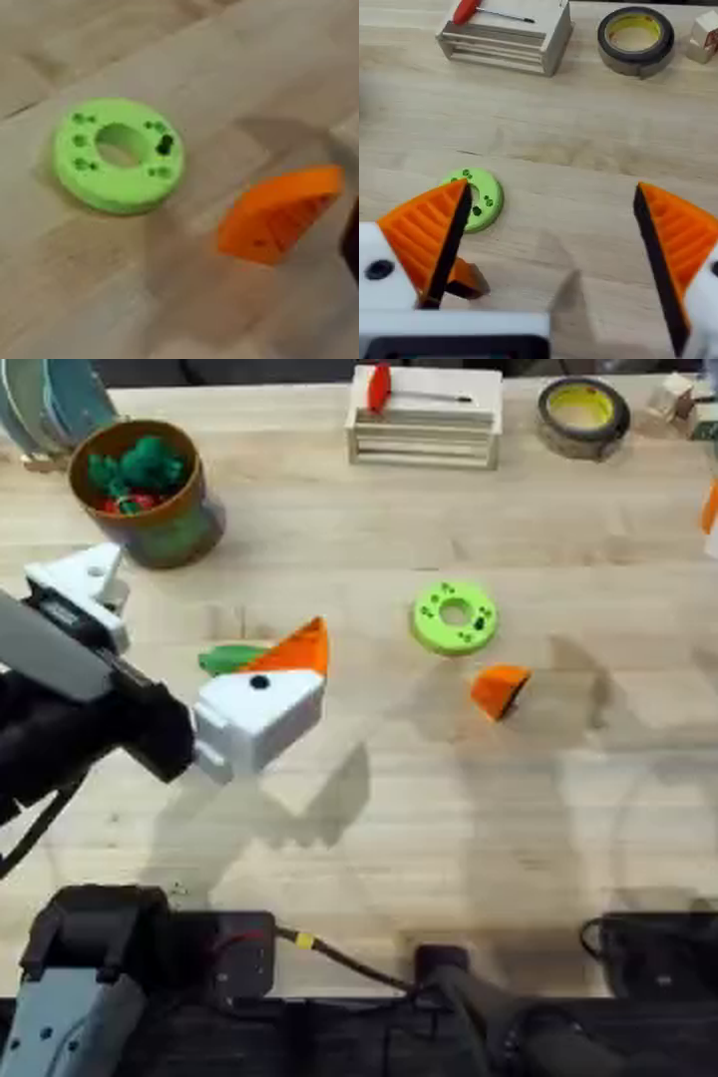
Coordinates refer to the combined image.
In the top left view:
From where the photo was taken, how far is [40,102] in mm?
516

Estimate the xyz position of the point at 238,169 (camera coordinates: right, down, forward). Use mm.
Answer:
(40, -7, 535)

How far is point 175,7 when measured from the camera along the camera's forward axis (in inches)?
24.28

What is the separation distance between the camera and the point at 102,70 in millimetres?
552

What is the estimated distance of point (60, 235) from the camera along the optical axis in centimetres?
45.7

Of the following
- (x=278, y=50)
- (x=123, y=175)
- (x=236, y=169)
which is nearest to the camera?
(x=123, y=175)

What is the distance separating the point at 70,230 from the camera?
461 mm

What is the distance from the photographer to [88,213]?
0.47 m

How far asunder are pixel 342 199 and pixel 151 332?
0.603 ft

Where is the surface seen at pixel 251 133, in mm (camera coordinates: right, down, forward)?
(50, -33, 559)

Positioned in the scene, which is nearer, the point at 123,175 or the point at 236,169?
the point at 123,175

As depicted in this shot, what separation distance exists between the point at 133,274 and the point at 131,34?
0.706 ft

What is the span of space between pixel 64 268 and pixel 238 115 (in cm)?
19.5

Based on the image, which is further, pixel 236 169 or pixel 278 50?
pixel 278 50

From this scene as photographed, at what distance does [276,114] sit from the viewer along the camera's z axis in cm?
57.8

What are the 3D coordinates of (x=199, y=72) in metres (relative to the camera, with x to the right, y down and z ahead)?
(0.013, -0.083, 0.581)

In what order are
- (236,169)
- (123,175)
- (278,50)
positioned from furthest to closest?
(278,50) → (236,169) → (123,175)

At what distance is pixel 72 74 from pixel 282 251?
0.648 feet

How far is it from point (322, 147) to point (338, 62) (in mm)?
97

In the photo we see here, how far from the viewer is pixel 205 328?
453 mm

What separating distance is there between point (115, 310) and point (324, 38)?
1.058 ft

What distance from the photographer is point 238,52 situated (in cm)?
60.6

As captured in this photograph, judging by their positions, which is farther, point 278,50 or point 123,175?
point 278,50
